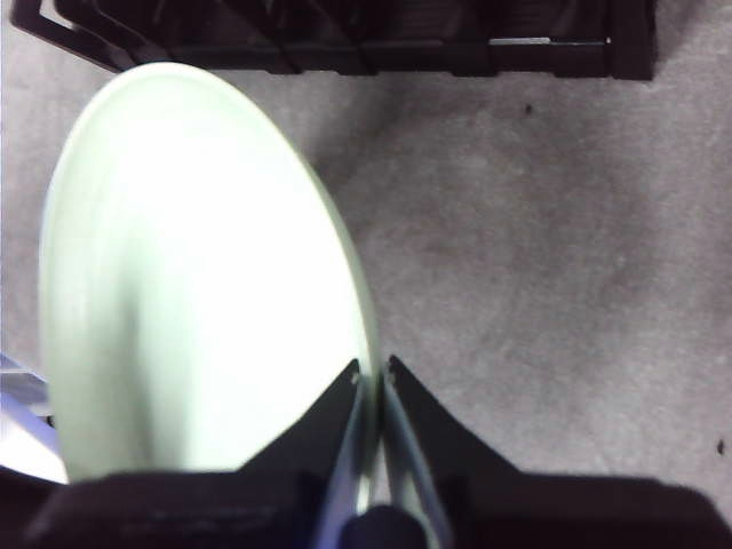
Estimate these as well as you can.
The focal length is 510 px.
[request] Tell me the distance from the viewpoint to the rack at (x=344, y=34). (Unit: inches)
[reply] 10.6 inches
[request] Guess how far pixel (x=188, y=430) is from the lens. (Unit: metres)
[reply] 0.197 metres
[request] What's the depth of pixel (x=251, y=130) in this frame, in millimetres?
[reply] 155 millimetres
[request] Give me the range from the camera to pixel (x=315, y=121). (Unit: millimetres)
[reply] 320 millimetres
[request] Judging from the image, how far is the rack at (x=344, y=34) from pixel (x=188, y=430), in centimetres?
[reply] 20.5 centimetres
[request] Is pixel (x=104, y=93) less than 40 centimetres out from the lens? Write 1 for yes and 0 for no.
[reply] 1
